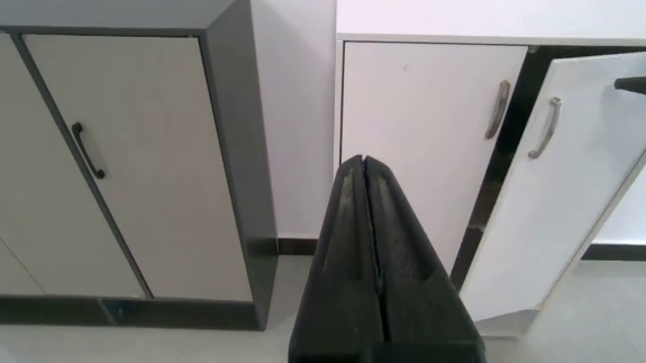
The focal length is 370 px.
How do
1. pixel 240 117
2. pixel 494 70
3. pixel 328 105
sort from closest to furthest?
pixel 494 70 < pixel 240 117 < pixel 328 105

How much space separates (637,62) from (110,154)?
77.6 centimetres

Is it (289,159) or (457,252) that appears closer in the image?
(457,252)

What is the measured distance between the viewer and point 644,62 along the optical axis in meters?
0.47

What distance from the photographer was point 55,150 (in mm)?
624

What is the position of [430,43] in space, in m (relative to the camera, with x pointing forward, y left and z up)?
(0.482, -0.140, 0.180)

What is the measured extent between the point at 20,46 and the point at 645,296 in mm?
1481

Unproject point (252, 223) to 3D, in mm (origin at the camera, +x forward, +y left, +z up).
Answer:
(789, 150, -87)

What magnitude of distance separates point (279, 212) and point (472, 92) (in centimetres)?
66.6

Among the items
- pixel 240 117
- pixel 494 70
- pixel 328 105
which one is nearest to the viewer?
pixel 494 70

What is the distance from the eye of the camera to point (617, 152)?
1.792ft

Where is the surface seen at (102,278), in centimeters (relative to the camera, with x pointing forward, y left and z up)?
(84.7, 49.6, -21.7)

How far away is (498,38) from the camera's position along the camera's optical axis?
0.48m

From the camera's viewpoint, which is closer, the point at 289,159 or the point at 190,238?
the point at 190,238

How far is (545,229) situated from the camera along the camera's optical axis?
646 mm

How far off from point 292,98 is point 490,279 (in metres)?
0.56

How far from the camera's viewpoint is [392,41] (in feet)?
1.58

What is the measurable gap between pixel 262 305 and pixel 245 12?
0.66 m

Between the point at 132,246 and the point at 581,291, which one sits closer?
the point at 132,246

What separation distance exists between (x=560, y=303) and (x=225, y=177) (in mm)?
945

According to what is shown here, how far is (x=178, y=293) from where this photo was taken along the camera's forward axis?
0.87 m

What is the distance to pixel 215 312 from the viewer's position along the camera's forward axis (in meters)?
0.93

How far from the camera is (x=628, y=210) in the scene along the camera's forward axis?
3.411 ft
